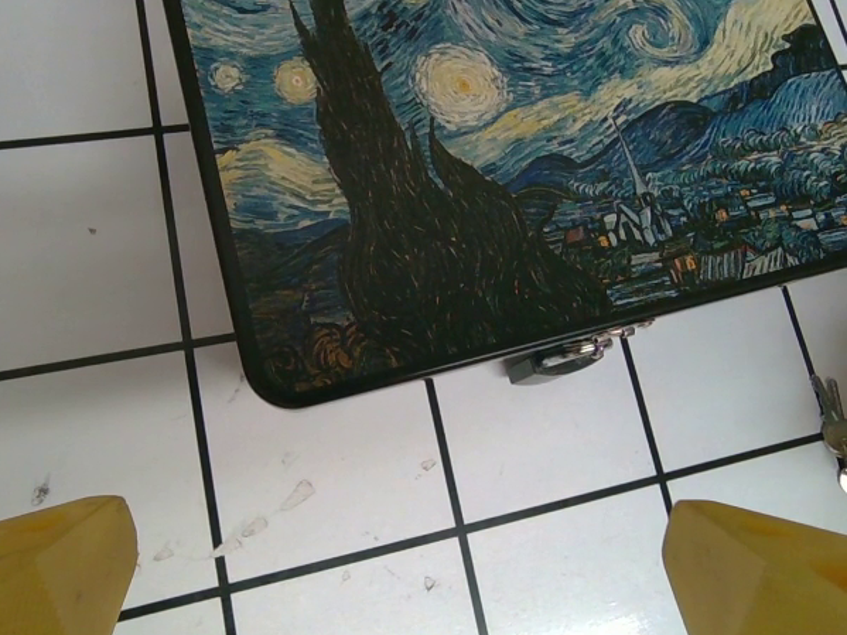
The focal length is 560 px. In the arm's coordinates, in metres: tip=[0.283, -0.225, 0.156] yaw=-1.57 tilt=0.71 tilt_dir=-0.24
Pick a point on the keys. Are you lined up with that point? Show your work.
Keys: pixel (832, 412)
Spot straight below the gripper: (326, 481)
Error right in the image ≈ 0.254 m
Error up in the image ≈ 0.031 m
Image right, in the arm's axes = (cos(yaw), sin(yaw)) = (cos(-1.57), sin(-1.57)) = (0.001, -1.000)
Image up, in the arm's axes = (-sin(yaw), cos(yaw)) = (1.000, 0.001)
Move = error right × image right + error up × image up = 0.254 × (0.001, -1.000) + 0.031 × (1.000, 0.001) = (0.031, -0.254) m
New position = tip + move = (0.283, -0.225) + (0.031, -0.254) = (0.314, -0.479) m
Length of the move = √(0.031² + (-0.254)²) = 0.256 m
Lined up (within 0.02 m)? 0.256 ≥ 0.02, so no
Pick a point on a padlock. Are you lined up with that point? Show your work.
Padlock: pixel (562, 358)
Spot straight below the gripper: (326, 481)
Error right in the image ≈ 0.083 m
Error up in the image ≈ 0.046 m
Image right, in the arm's axes = (cos(yaw), sin(yaw)) = (cos(-1.57), sin(-1.57)) = (0.001, -1.000)
Image up, in the arm's axes = (-sin(yaw), cos(yaw)) = (1.000, 0.001)
Move = error right × image right + error up × image up = 0.083 × (0.001, -1.000) + 0.046 × (1.000, 0.001) = (0.046, -0.083) m
New position = tip + move = (0.283, -0.225) + (0.046, -0.083) = (0.329, -0.308) m
Length of the move = √(0.046² + (-0.083)²) = 0.095 m
Lined up (within 0.02 m)? 0.095 ≥ 0.02, so no
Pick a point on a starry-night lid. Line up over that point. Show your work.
Starry-night lid: pixel (480, 164)
Spot straight below the gripper: (326, 481)
Error right in the image ≈ 0.039 m
Error up in the image ≈ 0.102 m
Image right, in the arm's axes = (cos(yaw), sin(yaw)) = (cos(-1.57), sin(-1.57)) = (0.001, -1.000)
Image up, in the arm's axes = (-sin(yaw), cos(yaw)) = (1.000, 0.001)
Move = error right × image right + error up × image up = 0.039 × (0.001, -1.000) + 0.102 × (1.000, 0.001) = (0.102, -0.039) m
New position = tip + move = (0.283, -0.225) + (0.102, -0.039) = (0.385, -0.264) m
Length of the move = √(0.102² + (-0.039)²) = 0.109 m
Lined up before moving (within 0.02 m)? 0.109 ≥ 0.02, so no
